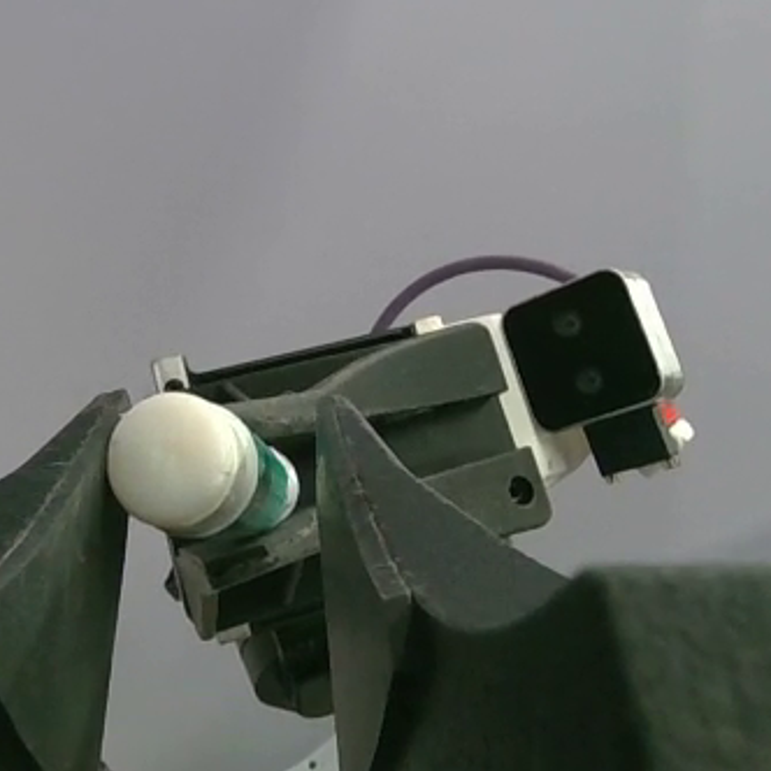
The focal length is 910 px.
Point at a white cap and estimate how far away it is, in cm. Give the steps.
Location: (182, 456)
Opposite edges: (156, 525), (208, 403)
Apparent size = sqrt((208 - 156)^2 + (525 - 403)^2) = 133 px
Actual size ≈ 1.7 cm
Depth = focal length * actual size / apparent size = 910 * 1.7 / 133 = 11.6 cm
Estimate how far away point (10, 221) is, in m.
0.826
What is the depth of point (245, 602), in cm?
23.1
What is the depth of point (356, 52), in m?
0.773
